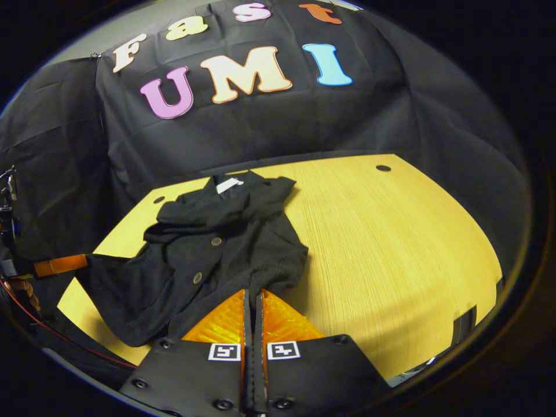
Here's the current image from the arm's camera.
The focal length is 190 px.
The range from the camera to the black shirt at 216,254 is 32 cm.
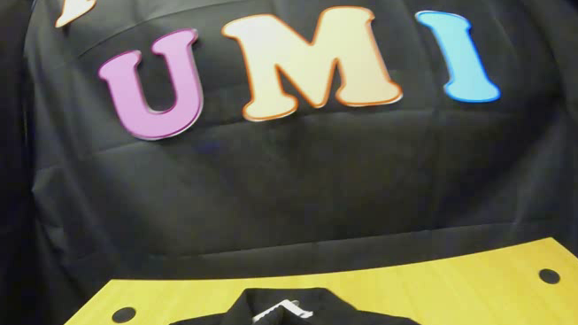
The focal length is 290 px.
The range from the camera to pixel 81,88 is 66 cm.
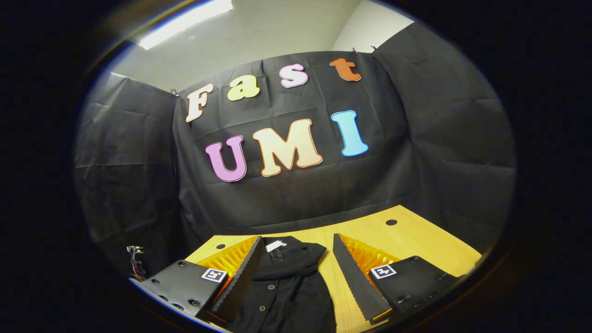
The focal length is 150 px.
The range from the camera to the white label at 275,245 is 61 cm.
